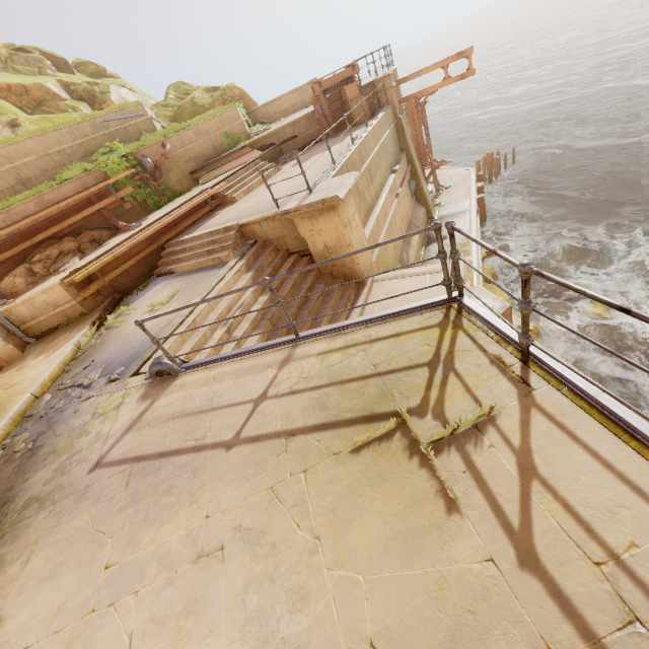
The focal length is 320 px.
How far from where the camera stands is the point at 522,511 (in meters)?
2.11

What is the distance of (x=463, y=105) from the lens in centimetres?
4759

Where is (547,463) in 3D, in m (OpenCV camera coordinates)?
(1.55, 0.97, 2.27)

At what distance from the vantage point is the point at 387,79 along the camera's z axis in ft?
47.5

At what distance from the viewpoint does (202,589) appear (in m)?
2.48

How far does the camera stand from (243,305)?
23.3 ft

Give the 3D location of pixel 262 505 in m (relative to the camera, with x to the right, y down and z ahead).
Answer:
(-0.54, 1.58, 2.83)

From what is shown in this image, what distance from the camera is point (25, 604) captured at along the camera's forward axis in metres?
2.95

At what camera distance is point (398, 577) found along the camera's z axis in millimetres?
2094

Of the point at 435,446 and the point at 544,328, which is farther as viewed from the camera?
the point at 544,328

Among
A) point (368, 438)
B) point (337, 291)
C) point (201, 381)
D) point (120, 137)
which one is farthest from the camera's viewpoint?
point (120, 137)

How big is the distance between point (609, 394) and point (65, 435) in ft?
21.4

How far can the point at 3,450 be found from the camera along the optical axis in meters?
5.23

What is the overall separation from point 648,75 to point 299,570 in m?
46.3

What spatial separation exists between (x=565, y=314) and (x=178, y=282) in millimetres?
13181

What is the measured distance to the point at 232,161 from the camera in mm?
13516

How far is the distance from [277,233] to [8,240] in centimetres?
800

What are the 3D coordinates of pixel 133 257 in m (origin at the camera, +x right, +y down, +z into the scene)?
(-5.47, -1.93, 9.28)

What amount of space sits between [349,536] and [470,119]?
50.3 metres

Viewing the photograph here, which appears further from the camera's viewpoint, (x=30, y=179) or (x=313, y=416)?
(x=30, y=179)

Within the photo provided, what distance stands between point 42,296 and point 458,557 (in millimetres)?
10365

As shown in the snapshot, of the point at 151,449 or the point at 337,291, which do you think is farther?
the point at 337,291

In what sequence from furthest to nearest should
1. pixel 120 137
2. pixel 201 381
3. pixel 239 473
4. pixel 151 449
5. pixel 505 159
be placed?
pixel 505 159 → pixel 120 137 → pixel 201 381 → pixel 151 449 → pixel 239 473
